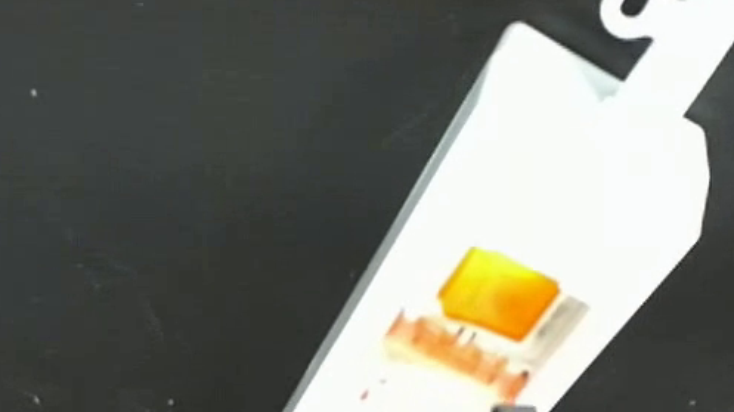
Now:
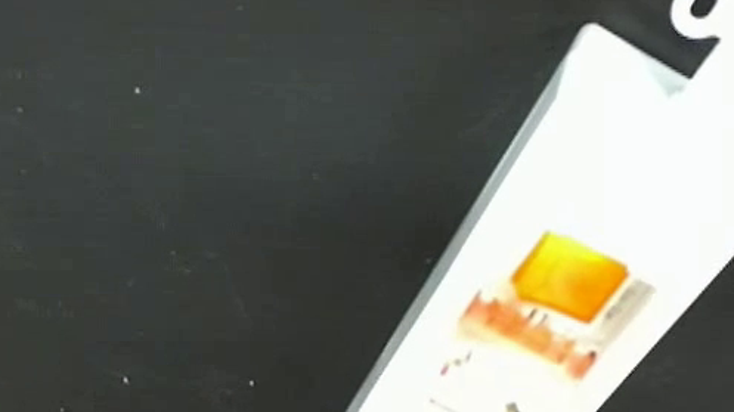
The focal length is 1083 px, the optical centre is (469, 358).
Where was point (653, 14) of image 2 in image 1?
[583, 12]
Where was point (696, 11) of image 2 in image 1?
[627, 9]
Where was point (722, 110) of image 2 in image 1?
[656, 114]
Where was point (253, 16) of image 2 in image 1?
[156, 15]
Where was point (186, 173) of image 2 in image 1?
[92, 182]
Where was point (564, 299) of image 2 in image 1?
[493, 316]
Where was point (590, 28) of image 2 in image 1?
[516, 28]
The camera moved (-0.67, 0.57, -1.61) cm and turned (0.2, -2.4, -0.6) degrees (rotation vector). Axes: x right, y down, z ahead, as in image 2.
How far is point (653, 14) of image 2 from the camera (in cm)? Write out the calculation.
Same point in image 1: (583, 12)
Lens distortion: small
Without the rotation = (583, 12) rotated by (-0.2, 2.4, 0.6) degrees = (633, 16)
Shift in x = 633 − 653 = -20 px
Pixels from centre = 633 − 469 = 164 px
Depth = (focal length × move right − pixels from centre × move ahead) / shift = (1083 × (-0.67) − 164 × (-1.61)) / (-20) = (-725.61 − (-264.04)) / (-20) = -461.57 / (-20) = 23.1 cm
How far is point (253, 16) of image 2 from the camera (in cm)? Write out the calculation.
Same point in image 1: (156, 15)
Lens distortion: small
Without the rotation = (156, 15) rotated by (-0.2, 2.4, 0.6) degrees = (208, 20)
Shift in x = 208 − 253 = -45 px
Pixels from centre = 208 − 469 = -261 px
Depth = (focal length × move right − pixels from centre × move ahead) / shift = (1083 × (-0.67) − (-261) × (-1.61)) / (-45) = (-725.61 − 420.21) / (-45) = -1145.82 / (-45) = 25.5 cm
